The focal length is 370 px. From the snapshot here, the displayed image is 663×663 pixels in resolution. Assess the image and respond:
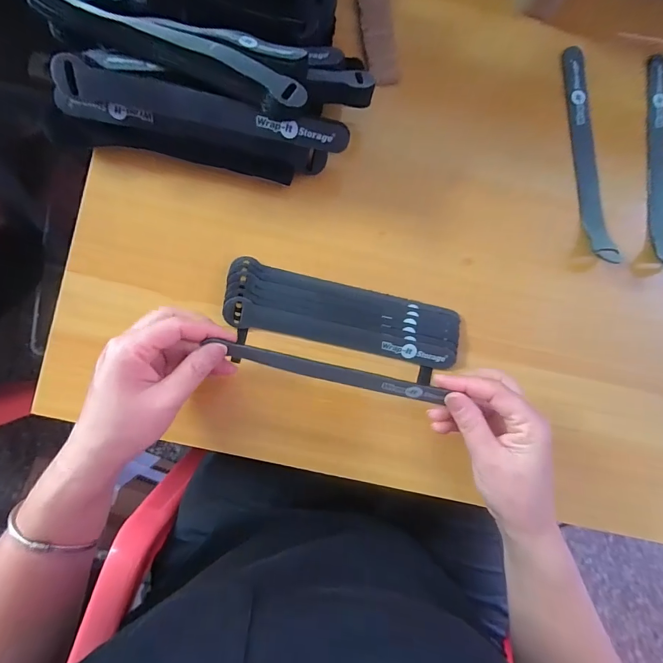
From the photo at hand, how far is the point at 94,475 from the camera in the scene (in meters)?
0.233

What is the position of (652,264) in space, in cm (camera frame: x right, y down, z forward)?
(30.4, -6.4, 35.0)

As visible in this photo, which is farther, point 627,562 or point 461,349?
point 627,562

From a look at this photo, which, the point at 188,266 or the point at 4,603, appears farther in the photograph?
the point at 188,266

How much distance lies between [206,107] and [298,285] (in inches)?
6.01

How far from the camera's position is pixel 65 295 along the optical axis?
31.3 cm

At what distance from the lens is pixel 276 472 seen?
1.258 ft

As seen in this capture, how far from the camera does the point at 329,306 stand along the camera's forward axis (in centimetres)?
32.3

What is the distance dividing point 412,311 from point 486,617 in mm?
321

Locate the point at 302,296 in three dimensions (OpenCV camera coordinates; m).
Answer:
(-0.026, -0.031, 0.322)

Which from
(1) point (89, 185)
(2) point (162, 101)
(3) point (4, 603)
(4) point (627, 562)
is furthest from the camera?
(4) point (627, 562)

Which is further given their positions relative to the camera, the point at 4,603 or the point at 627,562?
the point at 627,562

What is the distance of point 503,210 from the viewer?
341 millimetres

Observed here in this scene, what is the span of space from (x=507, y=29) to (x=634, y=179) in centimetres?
19.1

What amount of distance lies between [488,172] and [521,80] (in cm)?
9.9

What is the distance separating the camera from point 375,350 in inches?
12.59

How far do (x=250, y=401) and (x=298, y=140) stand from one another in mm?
219

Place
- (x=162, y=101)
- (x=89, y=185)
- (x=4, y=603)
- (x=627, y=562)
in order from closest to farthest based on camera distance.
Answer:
(x=4, y=603) → (x=162, y=101) → (x=89, y=185) → (x=627, y=562)

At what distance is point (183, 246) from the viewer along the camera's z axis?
1.111ft

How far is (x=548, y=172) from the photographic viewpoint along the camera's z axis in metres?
0.340

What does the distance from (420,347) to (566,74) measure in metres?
0.300

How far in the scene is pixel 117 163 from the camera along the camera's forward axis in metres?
0.324

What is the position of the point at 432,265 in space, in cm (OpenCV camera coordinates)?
(9.3, -6.1, 33.9)
